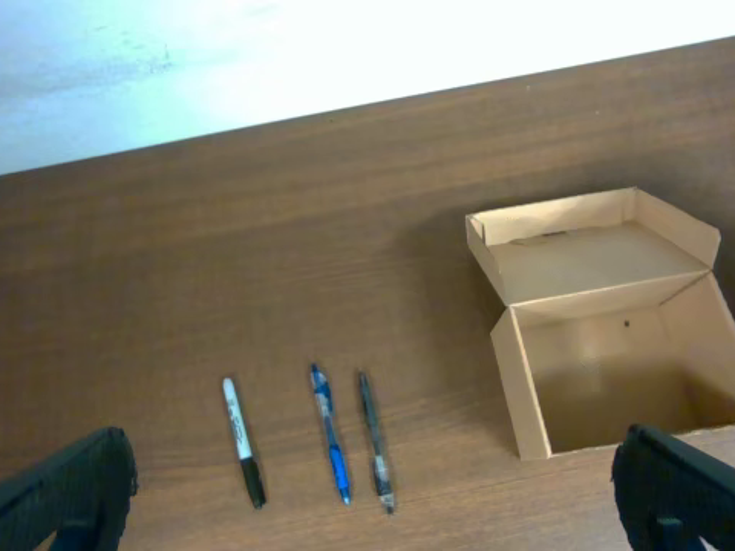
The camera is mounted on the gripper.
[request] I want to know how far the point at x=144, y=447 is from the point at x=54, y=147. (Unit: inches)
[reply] Approx. 16 in
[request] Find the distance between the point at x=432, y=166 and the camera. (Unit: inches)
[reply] Approx. 25 in
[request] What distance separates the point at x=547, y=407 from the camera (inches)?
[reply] Approx. 20 in
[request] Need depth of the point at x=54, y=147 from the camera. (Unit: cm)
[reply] Approx. 64 cm
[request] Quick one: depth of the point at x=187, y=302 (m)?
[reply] Approx. 0.59 m
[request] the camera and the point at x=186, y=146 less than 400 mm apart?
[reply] No
